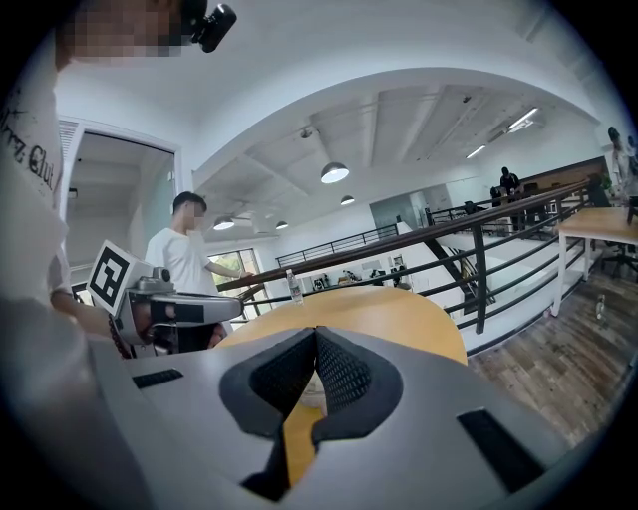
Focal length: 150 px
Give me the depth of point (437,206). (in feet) 17.6 ft
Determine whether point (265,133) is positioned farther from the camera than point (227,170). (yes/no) no
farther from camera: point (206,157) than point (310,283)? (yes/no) no
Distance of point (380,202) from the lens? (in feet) 19.5 ft
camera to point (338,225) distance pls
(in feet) 20.8 ft
